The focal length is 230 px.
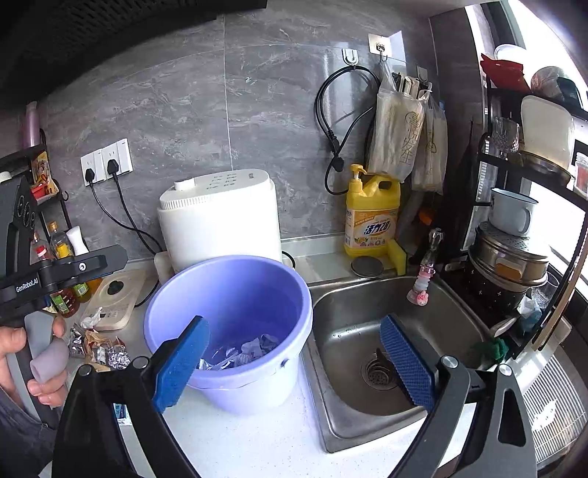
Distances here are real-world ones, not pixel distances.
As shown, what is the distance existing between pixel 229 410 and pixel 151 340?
6.20 inches

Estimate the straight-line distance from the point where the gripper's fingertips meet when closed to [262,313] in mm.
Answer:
224

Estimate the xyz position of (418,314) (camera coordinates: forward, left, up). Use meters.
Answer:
(0.519, -0.329, -0.166)

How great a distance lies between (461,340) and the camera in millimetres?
365

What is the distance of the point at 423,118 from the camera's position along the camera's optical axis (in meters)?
0.40

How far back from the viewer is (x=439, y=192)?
490mm

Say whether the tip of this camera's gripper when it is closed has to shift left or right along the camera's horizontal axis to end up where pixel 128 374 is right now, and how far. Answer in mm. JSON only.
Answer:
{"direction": "left", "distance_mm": 61}

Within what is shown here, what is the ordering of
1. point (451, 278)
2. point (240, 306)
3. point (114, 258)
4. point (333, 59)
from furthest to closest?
point (451, 278) → point (333, 59) → point (240, 306) → point (114, 258)

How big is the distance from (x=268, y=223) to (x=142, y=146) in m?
0.39

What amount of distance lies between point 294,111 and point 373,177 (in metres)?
0.24

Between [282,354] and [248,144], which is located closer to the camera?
[282,354]

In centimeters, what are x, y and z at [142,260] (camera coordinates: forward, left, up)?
(53.8, 43.0, -2.2)

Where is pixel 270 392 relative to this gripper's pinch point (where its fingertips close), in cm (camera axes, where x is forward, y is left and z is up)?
(8.9, 2.8, -12.1)

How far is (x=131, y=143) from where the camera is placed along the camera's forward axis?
0.39 m

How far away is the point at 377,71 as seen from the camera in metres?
0.39

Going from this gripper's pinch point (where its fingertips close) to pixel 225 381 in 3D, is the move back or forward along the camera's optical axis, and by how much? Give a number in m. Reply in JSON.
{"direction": "forward", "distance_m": 0.025}

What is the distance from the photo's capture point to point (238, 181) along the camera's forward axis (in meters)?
0.34

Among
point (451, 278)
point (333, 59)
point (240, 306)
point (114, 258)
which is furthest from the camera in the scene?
point (451, 278)

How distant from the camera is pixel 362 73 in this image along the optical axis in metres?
0.40

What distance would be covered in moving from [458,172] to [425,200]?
0.442ft

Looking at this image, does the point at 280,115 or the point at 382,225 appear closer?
the point at 280,115

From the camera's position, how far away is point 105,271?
0.480 ft

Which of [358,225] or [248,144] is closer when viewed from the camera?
[248,144]

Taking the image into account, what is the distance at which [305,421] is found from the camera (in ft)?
0.80

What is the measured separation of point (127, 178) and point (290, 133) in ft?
1.36

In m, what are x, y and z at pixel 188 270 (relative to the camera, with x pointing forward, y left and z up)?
(0.285, 0.144, -0.024)

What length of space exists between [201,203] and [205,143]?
0.814 ft
